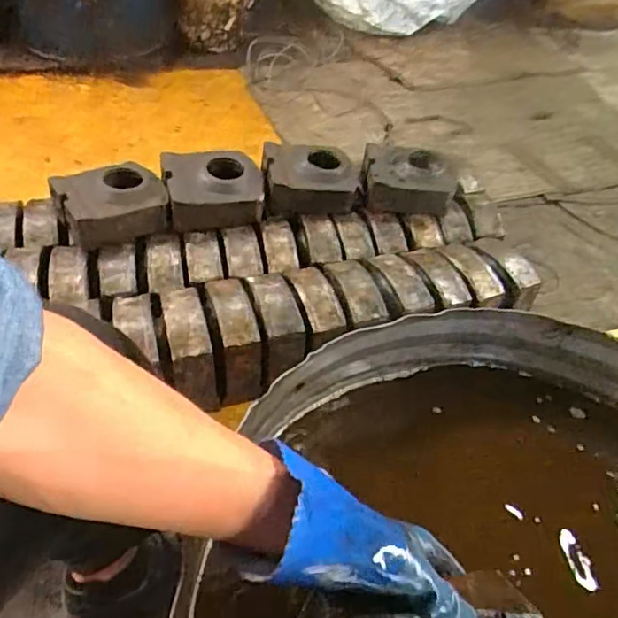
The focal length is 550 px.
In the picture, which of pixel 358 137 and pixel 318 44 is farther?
pixel 318 44

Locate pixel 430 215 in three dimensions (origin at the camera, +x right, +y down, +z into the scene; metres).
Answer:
(0.258, -0.198, 1.170)

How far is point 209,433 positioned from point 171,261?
707mm

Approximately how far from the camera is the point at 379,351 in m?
0.617

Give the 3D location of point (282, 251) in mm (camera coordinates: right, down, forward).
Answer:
(-50, -109, 1059)

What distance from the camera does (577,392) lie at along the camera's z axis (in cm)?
65.2

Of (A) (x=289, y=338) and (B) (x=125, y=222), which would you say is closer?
(A) (x=289, y=338)

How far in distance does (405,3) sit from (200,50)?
91.2 centimetres

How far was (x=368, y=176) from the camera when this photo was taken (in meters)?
1.131

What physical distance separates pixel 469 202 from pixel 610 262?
1.556ft

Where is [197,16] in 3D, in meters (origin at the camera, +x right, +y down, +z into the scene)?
(-0.425, -1.120, 2.114)

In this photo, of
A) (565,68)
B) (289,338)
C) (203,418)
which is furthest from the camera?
(565,68)

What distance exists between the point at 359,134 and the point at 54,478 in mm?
1723

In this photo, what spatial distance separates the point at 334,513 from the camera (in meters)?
0.365

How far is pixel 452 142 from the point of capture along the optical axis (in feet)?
6.096

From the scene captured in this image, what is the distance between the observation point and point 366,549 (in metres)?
0.388

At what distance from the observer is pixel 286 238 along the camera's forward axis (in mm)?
1084

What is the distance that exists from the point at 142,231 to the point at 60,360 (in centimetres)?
80.4

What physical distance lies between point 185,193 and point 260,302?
280 millimetres

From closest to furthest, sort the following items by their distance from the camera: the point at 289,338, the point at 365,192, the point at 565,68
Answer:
1. the point at 289,338
2. the point at 365,192
3. the point at 565,68

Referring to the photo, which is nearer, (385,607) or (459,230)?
(385,607)

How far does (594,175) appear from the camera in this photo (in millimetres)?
1758

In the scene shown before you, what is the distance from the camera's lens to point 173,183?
1.073 meters
